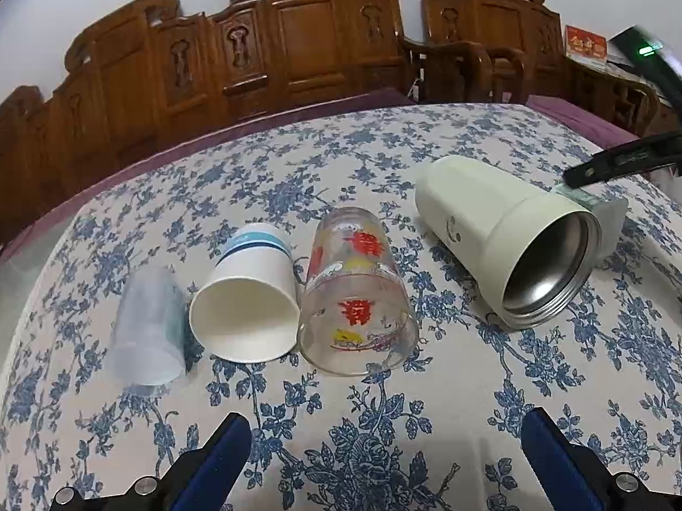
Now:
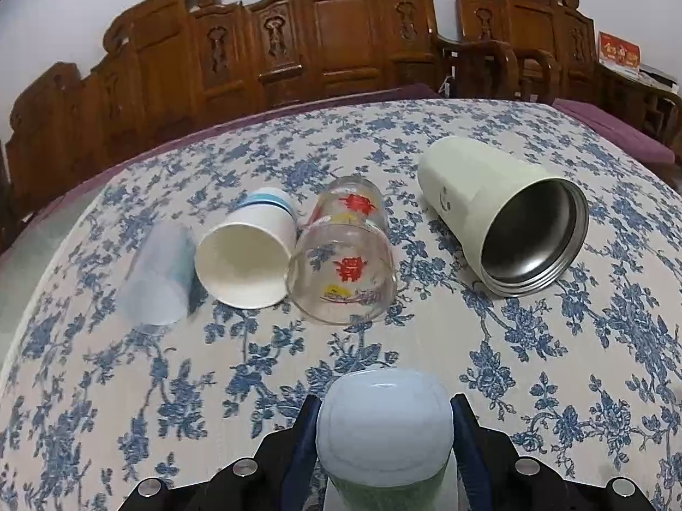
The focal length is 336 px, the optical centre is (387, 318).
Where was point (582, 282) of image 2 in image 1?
[589, 302]
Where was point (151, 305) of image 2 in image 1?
[144, 365]
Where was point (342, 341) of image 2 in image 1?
[362, 394]
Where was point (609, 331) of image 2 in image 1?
[620, 352]
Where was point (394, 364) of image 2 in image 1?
[421, 414]
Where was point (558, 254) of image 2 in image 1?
[569, 278]
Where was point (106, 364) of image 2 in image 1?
[102, 432]
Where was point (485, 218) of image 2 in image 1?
[509, 255]
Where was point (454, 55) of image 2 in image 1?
[422, 57]
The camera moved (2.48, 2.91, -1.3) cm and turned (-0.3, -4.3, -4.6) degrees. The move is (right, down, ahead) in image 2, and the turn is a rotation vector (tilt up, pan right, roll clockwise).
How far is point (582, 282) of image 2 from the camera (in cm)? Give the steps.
Same point in image 1: (589, 302)
Lens distortion: too large to triangulate
Depth by eye ≈ 23.5 cm
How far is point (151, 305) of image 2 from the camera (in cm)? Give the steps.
Same point in image 1: (144, 365)
Lens distortion: too large to triangulate
Depth by eye ≈ 21.0 cm
